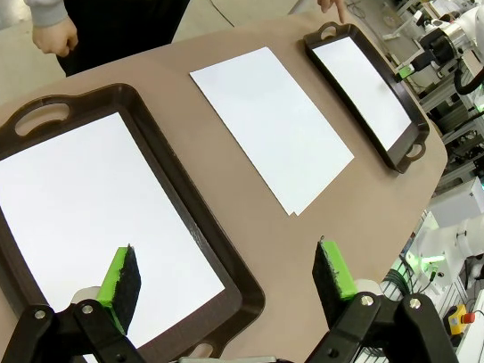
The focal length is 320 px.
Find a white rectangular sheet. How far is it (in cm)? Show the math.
Pixel: (286, 137)
Opposite edges: (231, 58), (323, 188)
Apparent span = sqrt((323 - 231)**2 + (188 - 58)**2) = 159 px
Real span ~ 29.9 cm
Depth = focal length * real span / apparent span = 320 * 29.9 / 159 = 60.2 cm
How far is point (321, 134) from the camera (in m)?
0.62
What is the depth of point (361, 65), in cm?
78.5
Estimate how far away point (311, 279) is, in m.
0.48
